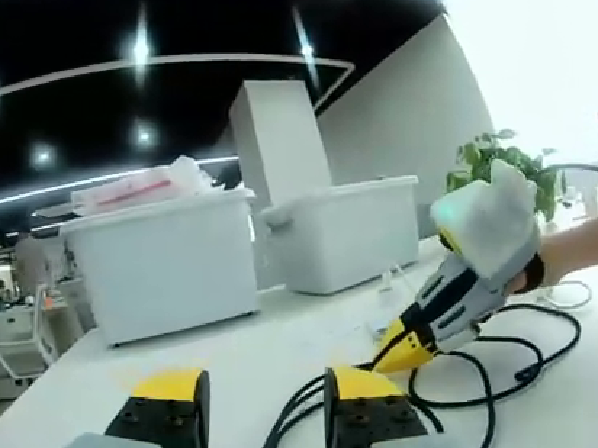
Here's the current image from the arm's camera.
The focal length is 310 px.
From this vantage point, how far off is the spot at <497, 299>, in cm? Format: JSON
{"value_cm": 19.5}
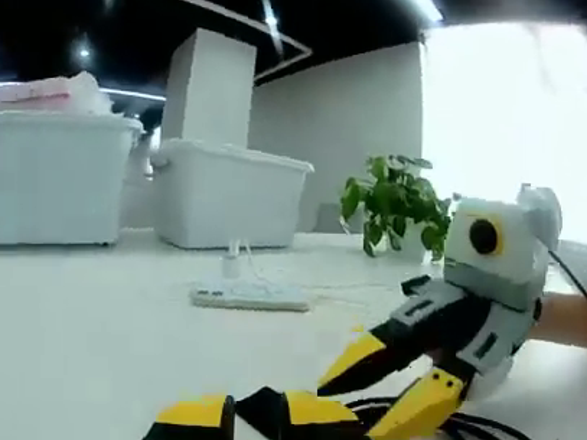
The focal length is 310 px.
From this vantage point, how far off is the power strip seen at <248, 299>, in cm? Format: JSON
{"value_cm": 35.4}
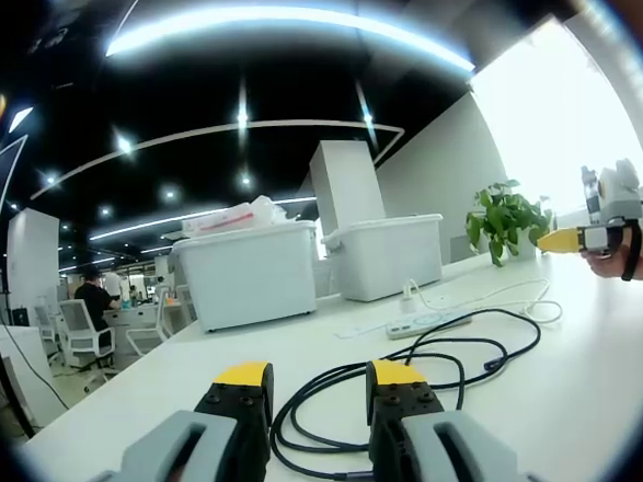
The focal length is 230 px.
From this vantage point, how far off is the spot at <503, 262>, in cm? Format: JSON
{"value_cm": 75.8}
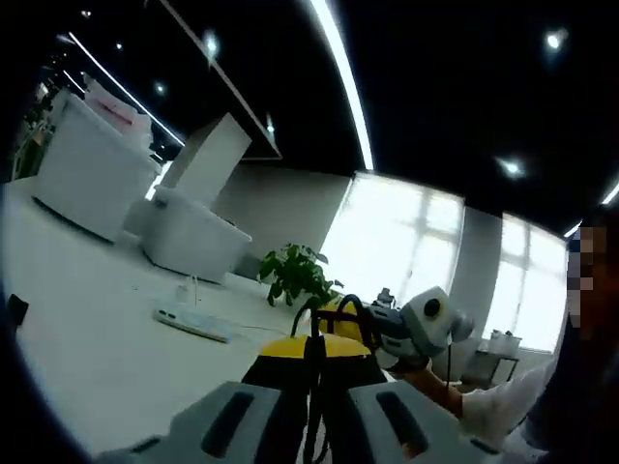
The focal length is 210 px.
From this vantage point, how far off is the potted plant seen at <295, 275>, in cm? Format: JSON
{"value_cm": 94.9}
